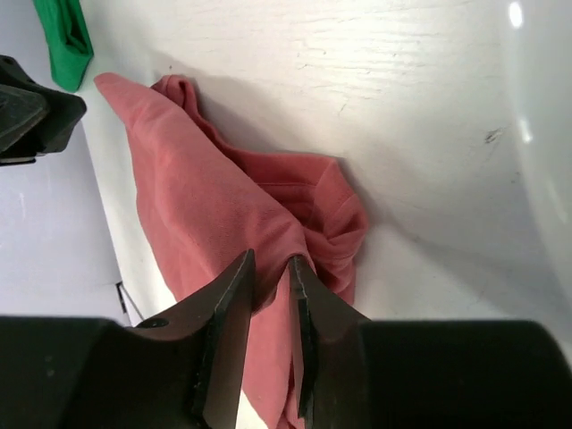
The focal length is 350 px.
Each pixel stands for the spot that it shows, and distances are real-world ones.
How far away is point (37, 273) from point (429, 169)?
0.912 metres

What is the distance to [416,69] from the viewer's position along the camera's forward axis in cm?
12.6

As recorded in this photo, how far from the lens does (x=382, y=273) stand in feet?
0.551

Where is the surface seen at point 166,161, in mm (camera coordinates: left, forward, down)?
(65, 190, -32)

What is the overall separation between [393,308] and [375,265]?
22 mm

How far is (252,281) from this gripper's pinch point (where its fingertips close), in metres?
0.015

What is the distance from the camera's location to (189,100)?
0.262 metres

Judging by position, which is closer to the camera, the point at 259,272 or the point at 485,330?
the point at 485,330

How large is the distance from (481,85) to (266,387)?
0.623 ft

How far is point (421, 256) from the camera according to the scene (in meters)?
0.147

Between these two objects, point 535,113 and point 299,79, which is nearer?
point 535,113

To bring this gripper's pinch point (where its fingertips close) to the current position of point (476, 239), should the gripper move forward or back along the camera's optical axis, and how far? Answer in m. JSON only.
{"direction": "back", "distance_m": 0.023}

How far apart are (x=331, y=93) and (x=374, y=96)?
0.98 inches

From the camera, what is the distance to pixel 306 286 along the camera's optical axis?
10.6 centimetres

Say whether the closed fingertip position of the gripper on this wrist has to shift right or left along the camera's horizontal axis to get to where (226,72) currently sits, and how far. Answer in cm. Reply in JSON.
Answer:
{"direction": "left", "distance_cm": 3.3}

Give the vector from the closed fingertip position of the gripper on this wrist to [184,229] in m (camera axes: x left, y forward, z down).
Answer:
(0.043, 0.021, -0.012)

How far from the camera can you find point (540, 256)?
0.364 ft

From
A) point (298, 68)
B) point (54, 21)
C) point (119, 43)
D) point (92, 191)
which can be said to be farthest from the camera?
point (92, 191)

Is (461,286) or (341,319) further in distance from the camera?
(461,286)

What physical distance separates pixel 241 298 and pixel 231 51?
0.164m

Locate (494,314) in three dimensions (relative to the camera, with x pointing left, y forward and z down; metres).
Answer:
(-0.077, 0.129, 0.035)

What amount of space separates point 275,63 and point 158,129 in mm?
80

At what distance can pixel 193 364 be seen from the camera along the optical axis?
2.68 inches

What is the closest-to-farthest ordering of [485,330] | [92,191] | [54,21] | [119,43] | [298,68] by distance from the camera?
[485,330] < [298,68] < [119,43] < [54,21] < [92,191]

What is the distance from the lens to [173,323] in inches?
2.93

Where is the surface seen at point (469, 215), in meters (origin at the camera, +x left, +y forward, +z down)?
(-0.066, 0.126, -0.001)

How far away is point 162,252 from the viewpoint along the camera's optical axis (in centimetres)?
31.8
